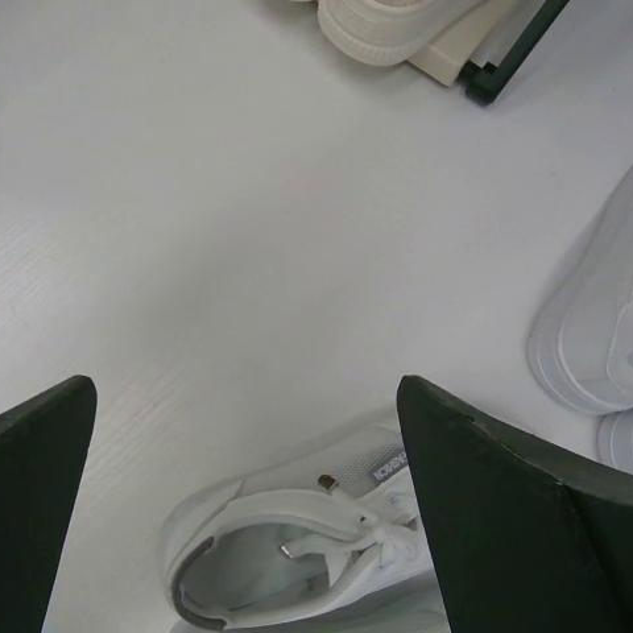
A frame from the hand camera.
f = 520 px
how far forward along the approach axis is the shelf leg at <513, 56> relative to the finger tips about 306 mm
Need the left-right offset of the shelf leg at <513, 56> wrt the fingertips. right: 191 mm
